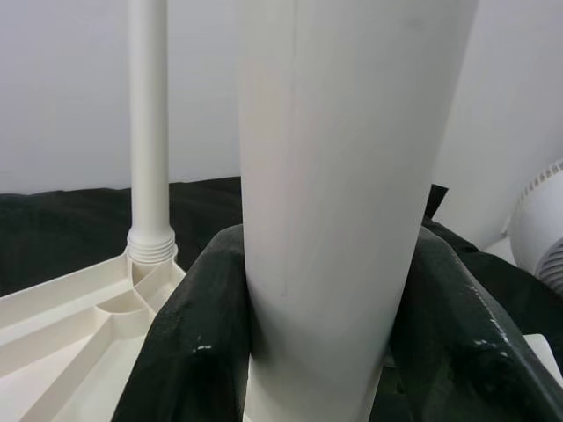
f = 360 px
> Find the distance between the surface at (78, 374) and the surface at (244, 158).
309 mm
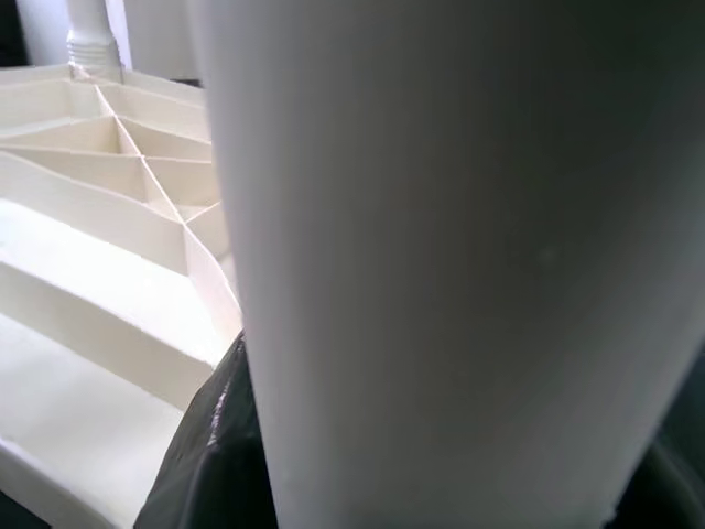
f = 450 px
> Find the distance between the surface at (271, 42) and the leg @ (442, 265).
29 mm
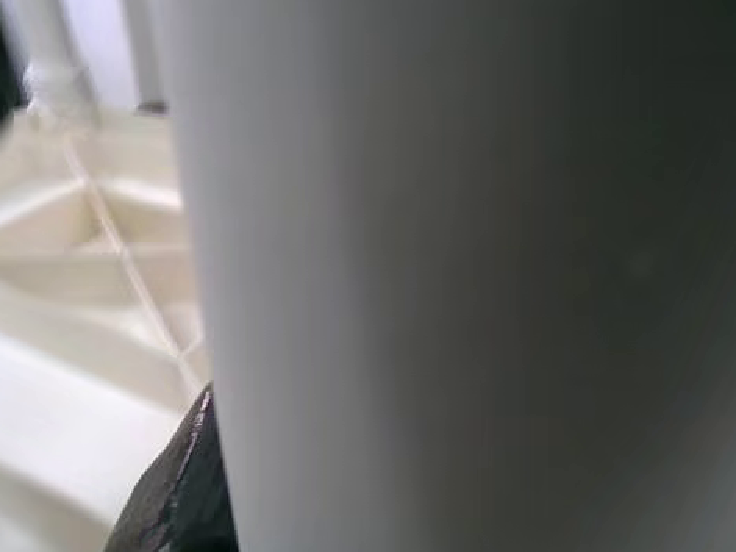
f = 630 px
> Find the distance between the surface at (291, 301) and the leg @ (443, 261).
14 mm
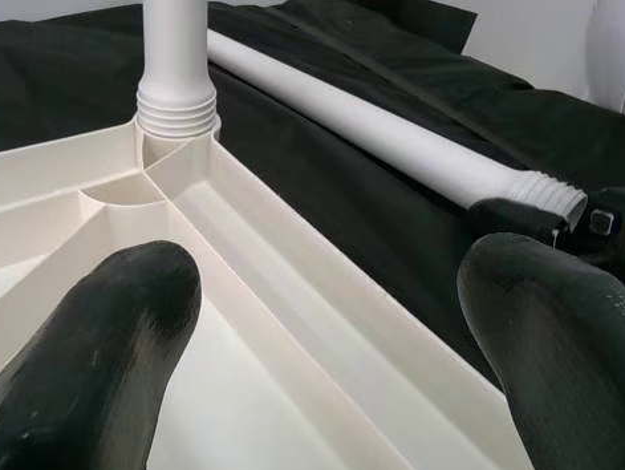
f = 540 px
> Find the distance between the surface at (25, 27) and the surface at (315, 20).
335 mm
